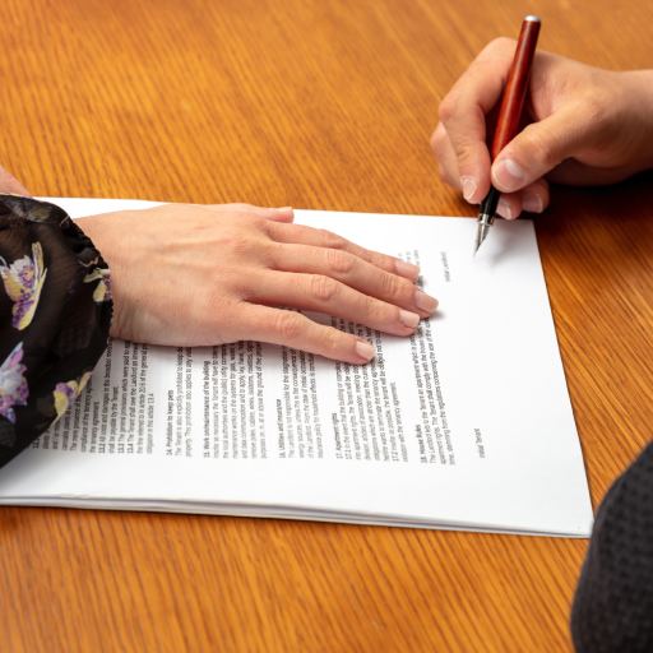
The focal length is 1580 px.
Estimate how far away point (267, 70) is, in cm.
83.6
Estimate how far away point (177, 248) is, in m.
0.71
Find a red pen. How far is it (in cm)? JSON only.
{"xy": [510, 112], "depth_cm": 77.4}
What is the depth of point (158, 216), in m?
0.72
